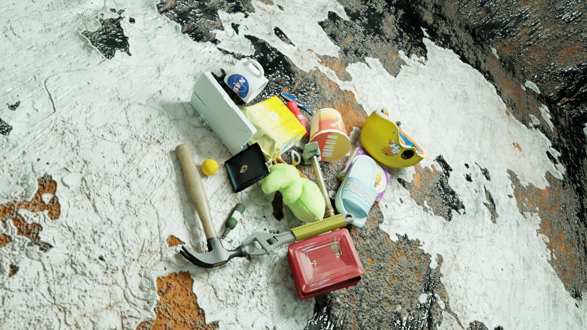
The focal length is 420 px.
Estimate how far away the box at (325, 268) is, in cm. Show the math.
Opposite edges: (291, 273), (357, 253)
Real span across the line of sight ≈ 16.3 cm
Span in pixels = √((357 − 291)² + (273 − 253)²) = 69 px
Distance = focal length × real span ÷ span in pixels = 420 × 16.3 ÷ 69 = 99.2 cm
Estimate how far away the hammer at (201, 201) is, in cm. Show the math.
Opposite edges: (177, 145), (239, 257)
Real span across the line of sight ≈ 28.9 cm
Span in pixels = √((239 − 177)² + (257 − 145)²) = 128 px
Distance = focal length × real span ÷ span in pixels = 420 × 28.9 ÷ 128 = 94.8 cm
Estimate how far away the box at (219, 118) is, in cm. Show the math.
Opposite edges: (195, 82), (246, 144)
Real span across the line of sight ≈ 20.1 cm
Span in pixels = √((246 − 195)² + (144 − 82)²) = 80 px
Distance = focal length × real span ÷ span in pixels = 420 × 20.1 ÷ 80 = 105.5 cm
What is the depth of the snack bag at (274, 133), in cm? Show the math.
Opposite edges: (246, 107), (283, 153)
Real span across the line of sight ≈ 16.3 cm
Span in pixels = √((283 − 246)² + (153 − 107)²) = 59 px
Distance = focal length × real span ÷ span in pixels = 420 × 16.3 ÷ 59 = 116.0 cm
